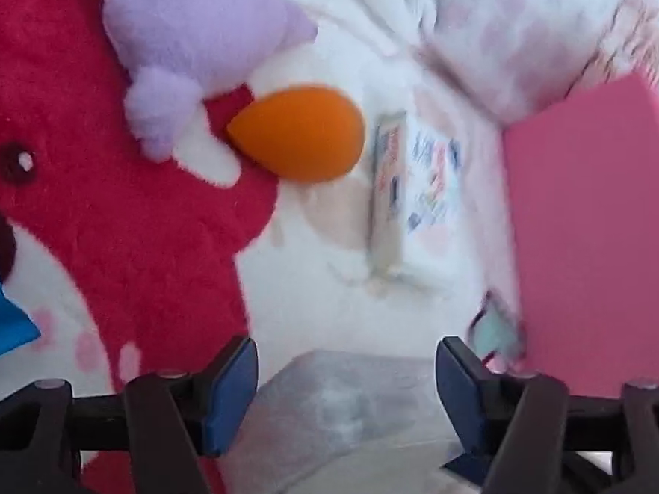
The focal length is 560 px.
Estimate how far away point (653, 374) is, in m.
0.24
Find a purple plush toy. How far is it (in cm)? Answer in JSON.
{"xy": [195, 9], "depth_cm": 17.1}
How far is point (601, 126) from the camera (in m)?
0.31
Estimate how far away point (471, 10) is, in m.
0.30
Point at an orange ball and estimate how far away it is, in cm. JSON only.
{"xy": [302, 134], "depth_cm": 21.0}
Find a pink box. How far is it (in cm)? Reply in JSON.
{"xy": [630, 265], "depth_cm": 27.0}
